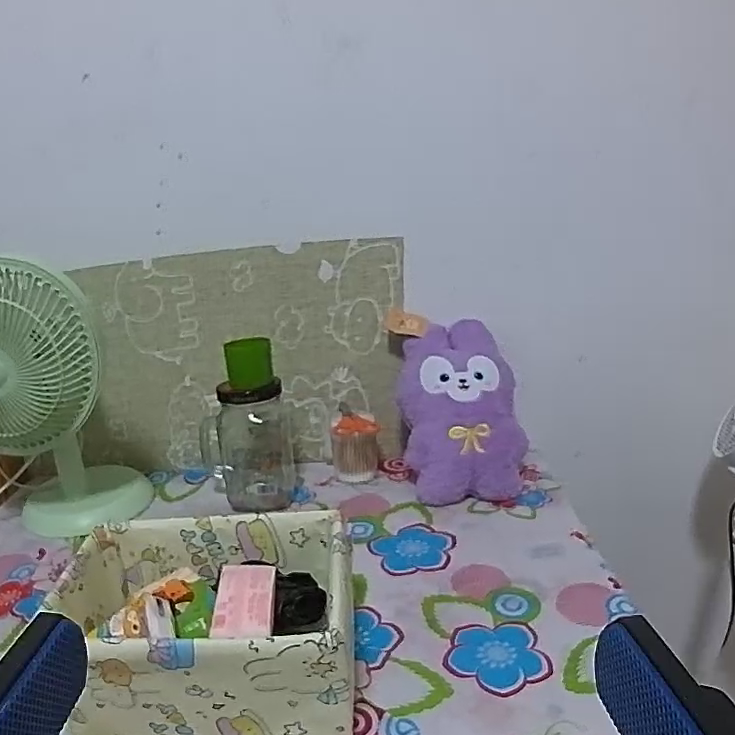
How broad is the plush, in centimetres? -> 12.5
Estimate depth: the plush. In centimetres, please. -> 66.8
